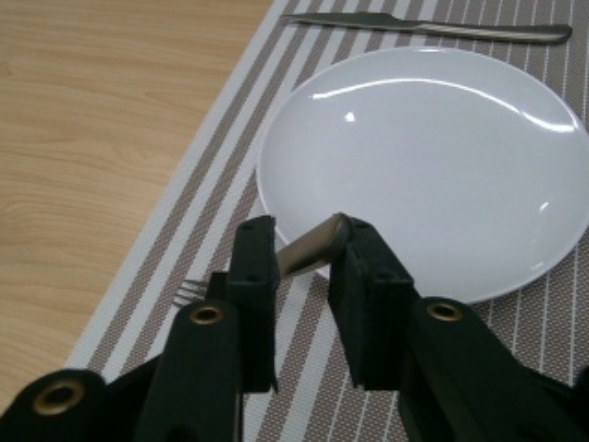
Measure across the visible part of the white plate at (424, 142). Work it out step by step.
Physical size ≈ 19.8 cm
Edge pixels: (279, 109), (586, 225)
Apparent size = √((586 − 279)² + (225 − 109)²) = 328 px
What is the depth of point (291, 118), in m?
0.290
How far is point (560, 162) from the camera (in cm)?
24.2
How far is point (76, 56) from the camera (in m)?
0.404
